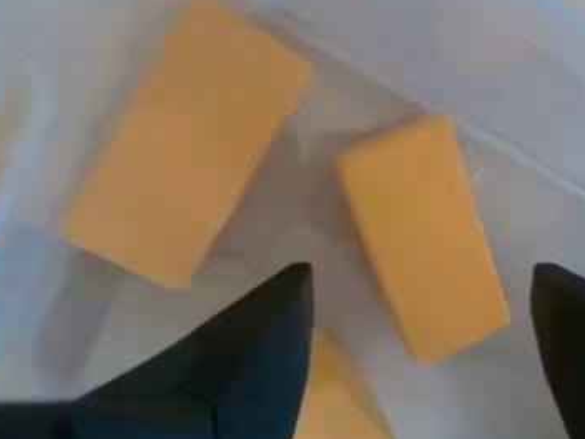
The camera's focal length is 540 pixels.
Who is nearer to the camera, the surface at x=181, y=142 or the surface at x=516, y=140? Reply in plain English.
Pretty sure it's the surface at x=181, y=142.
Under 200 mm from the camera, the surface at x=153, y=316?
Yes.
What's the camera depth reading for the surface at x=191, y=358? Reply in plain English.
Somewhere near 70 mm.
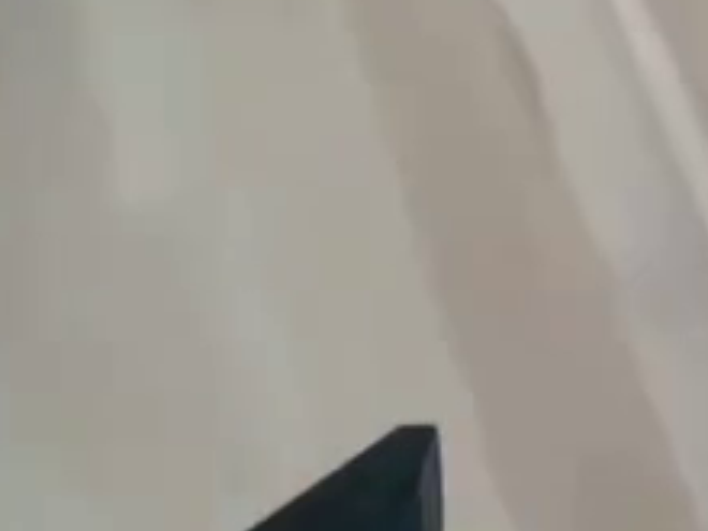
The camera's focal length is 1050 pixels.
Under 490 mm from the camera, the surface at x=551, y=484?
Yes.
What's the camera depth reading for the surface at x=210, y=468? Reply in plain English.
Somewhere near 328 mm.
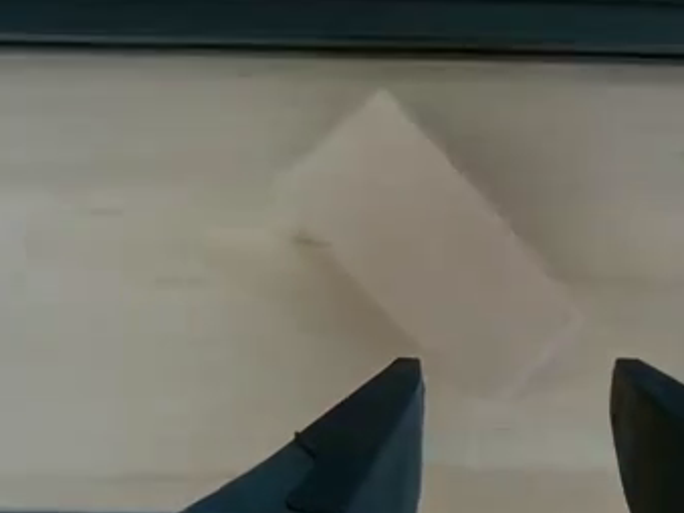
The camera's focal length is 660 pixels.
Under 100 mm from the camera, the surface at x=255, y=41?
No.
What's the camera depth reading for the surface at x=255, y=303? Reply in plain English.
Somewhere near 166 mm.
